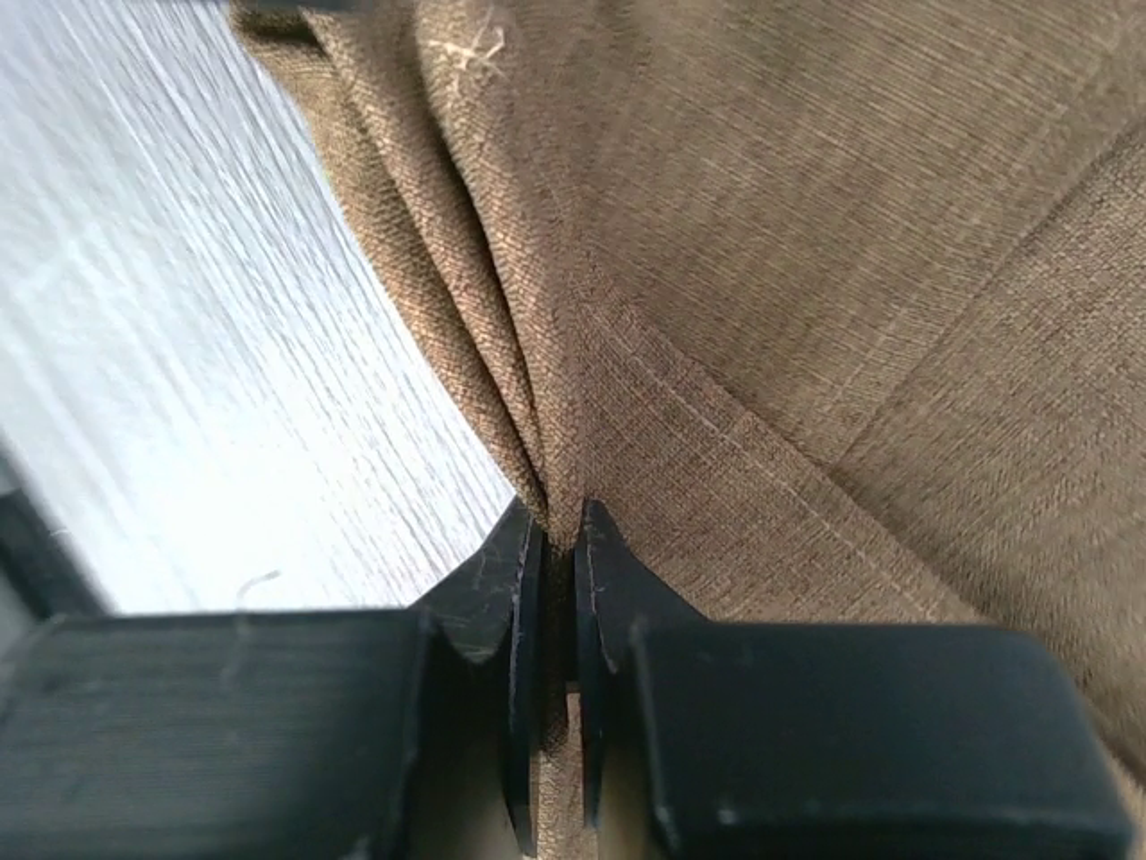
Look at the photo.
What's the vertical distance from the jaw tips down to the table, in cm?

2.2 cm

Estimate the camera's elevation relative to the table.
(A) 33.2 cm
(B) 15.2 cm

B

